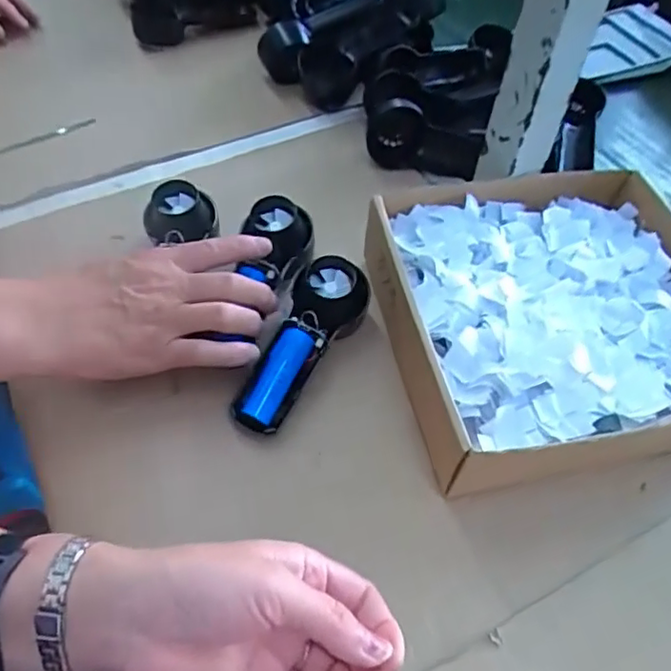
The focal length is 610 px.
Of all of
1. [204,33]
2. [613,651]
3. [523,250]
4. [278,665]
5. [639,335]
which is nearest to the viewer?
[278,665]

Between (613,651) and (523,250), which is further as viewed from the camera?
(523,250)

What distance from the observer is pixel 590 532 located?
1.321 feet

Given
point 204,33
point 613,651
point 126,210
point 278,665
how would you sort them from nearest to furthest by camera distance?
point 278,665, point 613,651, point 126,210, point 204,33

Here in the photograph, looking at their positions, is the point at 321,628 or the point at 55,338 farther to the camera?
the point at 55,338

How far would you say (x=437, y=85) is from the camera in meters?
0.703

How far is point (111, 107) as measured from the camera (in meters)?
0.825

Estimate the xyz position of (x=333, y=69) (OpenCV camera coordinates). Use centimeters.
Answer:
(-0.3, -28.8, 65.9)

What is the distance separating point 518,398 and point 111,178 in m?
0.435

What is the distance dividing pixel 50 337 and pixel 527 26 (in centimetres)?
39.3

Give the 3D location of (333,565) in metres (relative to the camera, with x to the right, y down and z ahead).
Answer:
(-0.001, 0.125, 0.330)

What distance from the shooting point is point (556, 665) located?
35.7 centimetres

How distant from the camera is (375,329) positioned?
0.488m

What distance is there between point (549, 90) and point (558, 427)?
0.251 meters

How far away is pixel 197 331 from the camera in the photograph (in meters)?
0.417

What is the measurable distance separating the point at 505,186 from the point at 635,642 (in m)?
0.343

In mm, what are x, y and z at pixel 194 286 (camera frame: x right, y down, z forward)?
(-98, -34, 425)

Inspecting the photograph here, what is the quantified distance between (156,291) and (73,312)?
5.4 cm

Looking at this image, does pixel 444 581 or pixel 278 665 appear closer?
pixel 278 665

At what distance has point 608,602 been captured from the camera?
1.238 ft

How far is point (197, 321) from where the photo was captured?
1.363 feet

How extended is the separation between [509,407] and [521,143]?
222 mm

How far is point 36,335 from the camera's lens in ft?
1.282
